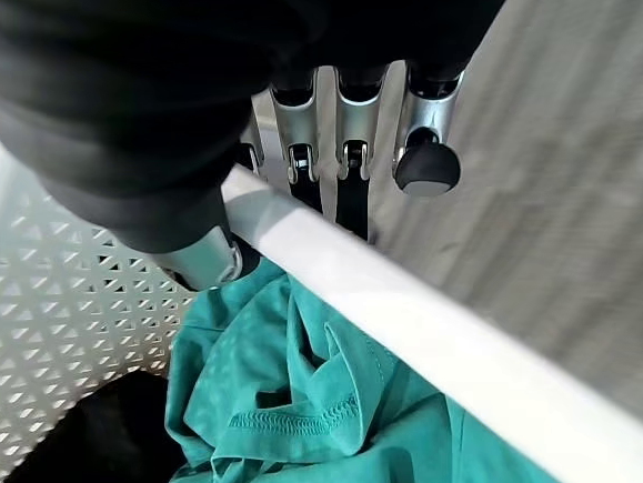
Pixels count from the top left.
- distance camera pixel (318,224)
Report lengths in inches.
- 4.6 inches
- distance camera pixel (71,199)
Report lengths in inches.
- 3.1 inches
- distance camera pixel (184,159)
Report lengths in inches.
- 3.0 inches
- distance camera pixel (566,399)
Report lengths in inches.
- 3.5 inches
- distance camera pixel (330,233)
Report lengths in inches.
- 4.5 inches
